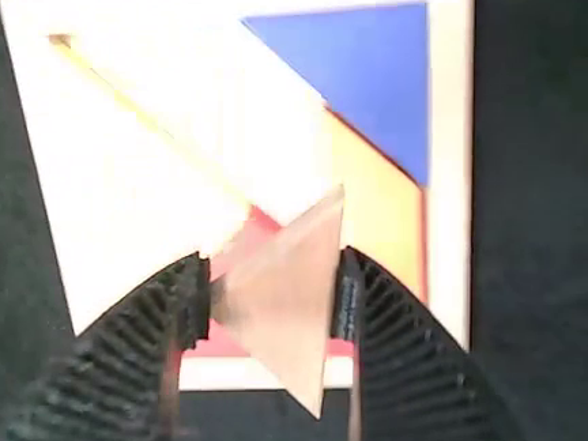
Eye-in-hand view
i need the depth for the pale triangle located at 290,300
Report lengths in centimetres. 13.0
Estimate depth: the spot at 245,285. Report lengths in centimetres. 12.6
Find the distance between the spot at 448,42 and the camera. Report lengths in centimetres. 16.0
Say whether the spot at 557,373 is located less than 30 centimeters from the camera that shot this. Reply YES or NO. YES
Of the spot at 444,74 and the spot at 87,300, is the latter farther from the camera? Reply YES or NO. YES
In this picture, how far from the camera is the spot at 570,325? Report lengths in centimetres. 19.2
